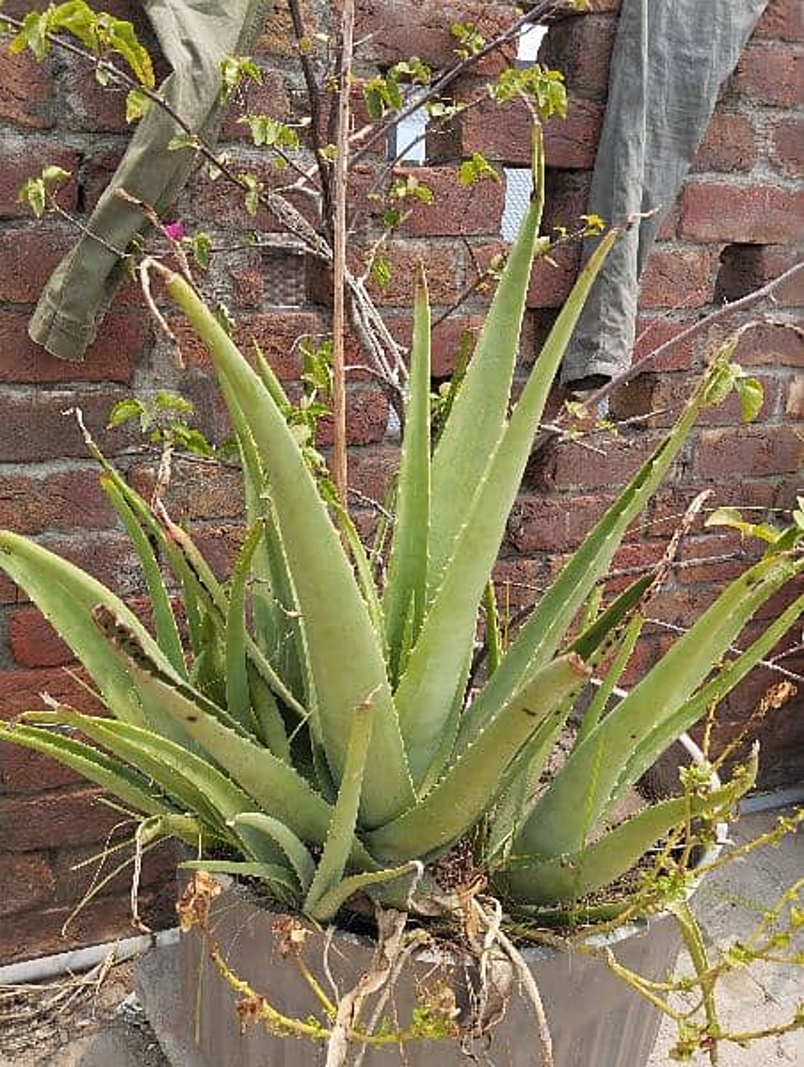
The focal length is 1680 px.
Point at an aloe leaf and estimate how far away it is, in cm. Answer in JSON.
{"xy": [317, 584], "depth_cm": 153.0}
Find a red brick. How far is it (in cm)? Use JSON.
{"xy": [593, 465], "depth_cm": 252.8}
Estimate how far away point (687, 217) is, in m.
2.472
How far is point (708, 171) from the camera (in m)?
2.468
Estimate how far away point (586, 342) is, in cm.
235.3
